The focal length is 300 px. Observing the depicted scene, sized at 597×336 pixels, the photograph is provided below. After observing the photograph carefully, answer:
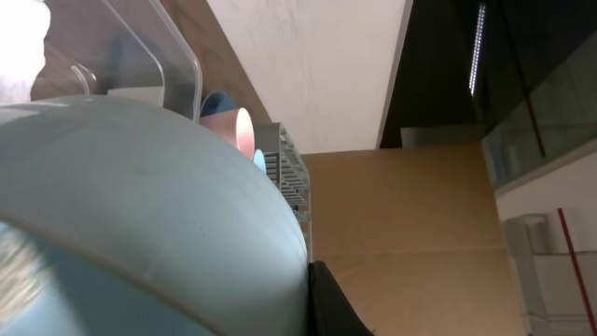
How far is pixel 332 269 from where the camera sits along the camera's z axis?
113.2 cm

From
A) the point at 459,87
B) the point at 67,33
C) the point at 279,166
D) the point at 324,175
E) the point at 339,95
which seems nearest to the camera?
the point at 67,33

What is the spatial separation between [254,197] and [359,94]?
813 millimetres

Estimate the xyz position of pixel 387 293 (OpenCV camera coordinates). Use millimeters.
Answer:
(310, 446, 1078)

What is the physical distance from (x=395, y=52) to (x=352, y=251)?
73.3 centimetres

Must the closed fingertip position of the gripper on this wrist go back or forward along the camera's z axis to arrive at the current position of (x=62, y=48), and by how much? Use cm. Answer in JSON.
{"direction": "forward", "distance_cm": 14.9}

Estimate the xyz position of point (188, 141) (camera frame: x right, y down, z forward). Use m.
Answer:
(-0.028, -0.007, 0.076)

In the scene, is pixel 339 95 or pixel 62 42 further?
pixel 339 95

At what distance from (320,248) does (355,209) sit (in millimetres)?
204

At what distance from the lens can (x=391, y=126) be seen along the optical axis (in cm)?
109.5

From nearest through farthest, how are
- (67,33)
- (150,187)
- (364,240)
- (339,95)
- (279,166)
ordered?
(150,187) < (67,33) < (279,166) < (339,95) < (364,240)

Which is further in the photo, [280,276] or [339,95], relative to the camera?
[339,95]

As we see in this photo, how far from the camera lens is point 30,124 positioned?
0.07 meters

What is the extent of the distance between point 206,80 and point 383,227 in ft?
2.87

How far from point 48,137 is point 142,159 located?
18mm

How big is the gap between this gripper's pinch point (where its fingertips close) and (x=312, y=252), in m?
1.10

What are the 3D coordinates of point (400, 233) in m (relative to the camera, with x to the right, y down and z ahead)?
(0.372, 0.243, 1.129)

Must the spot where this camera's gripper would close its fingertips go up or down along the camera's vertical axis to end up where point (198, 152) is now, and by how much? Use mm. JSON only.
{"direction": "up", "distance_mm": 38}

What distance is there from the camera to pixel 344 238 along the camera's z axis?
1.16m

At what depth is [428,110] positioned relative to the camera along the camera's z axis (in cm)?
106.6

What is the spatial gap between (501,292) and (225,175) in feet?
4.11

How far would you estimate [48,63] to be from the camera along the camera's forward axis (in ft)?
0.76

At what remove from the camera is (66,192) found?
0.180ft

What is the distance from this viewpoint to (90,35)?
0.780 ft

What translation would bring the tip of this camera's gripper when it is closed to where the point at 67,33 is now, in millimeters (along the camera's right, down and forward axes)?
(-183, -140, 141)

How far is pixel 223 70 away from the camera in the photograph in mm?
592

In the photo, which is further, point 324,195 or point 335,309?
point 324,195
